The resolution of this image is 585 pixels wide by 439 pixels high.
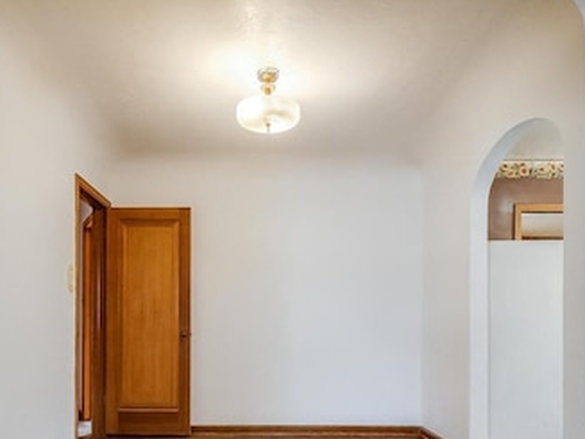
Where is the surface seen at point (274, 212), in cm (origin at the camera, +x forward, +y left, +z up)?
(577, 19, 5)

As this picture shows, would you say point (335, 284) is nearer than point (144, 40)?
No

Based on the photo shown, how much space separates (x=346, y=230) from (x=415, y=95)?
1.73 meters

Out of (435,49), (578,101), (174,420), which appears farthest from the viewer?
(174,420)

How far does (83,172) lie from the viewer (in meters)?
4.73

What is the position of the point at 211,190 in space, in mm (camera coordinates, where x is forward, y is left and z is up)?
(5759, 803, 261)

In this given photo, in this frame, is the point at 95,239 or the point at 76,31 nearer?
the point at 76,31

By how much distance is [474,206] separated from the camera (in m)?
4.36

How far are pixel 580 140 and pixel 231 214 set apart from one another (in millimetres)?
3458

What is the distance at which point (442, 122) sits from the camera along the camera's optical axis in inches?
191

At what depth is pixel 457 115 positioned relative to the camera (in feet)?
14.9

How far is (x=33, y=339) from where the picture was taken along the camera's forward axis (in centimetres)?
361

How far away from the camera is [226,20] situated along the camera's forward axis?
320 cm

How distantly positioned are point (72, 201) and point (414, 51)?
2.70 m

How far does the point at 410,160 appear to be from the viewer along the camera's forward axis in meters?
5.76

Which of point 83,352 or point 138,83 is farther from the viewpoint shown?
point 83,352

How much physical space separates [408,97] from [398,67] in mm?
571

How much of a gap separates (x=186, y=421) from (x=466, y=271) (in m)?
2.90

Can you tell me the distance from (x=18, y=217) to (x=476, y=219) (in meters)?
3.16

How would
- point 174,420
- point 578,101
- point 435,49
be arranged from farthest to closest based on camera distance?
point 174,420 → point 435,49 → point 578,101

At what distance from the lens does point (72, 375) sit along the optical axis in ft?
14.2

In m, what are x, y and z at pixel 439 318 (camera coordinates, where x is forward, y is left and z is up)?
(5.10, -1.29, -0.88)

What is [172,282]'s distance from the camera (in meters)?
5.53
